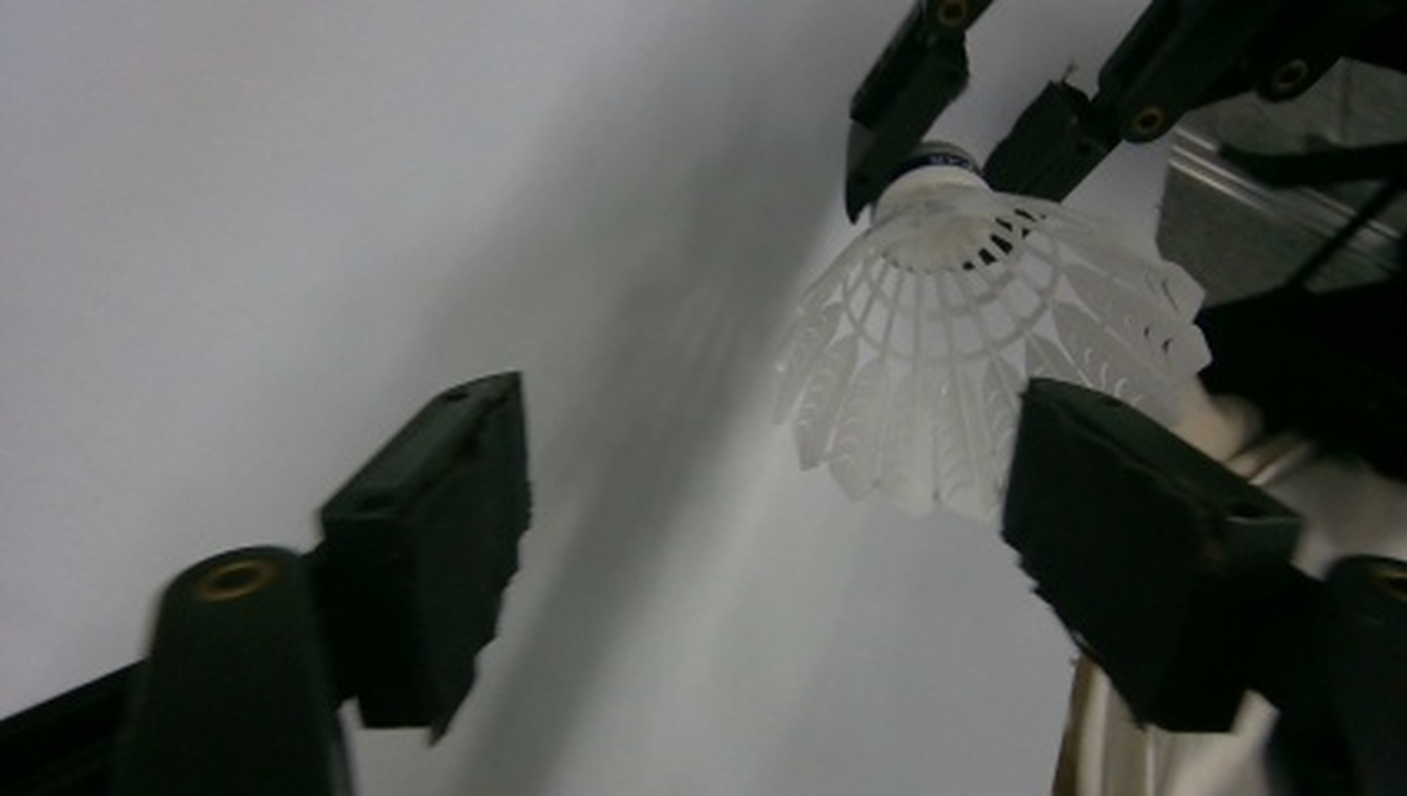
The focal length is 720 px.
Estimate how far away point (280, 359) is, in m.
0.225
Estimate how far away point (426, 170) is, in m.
0.255
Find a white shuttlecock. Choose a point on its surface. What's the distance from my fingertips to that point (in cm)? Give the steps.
Where the fingertips would meet: at (765, 446), depth ≈ 11.4 cm
White shuttlecock: at (897, 409), depth ≈ 13.3 cm
Forward = object depth − fingertip depth = 13.3 − 11.4 = 1.9 cm
Right of the fingertips ≈ 2.6 cm
Down from the fingertips ≈ -0.5 cm
Distance = √(forward² + right² + down²) = √(1.9² + 2.6² + (-0.5)²) = 3.3 cm
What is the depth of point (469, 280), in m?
0.244
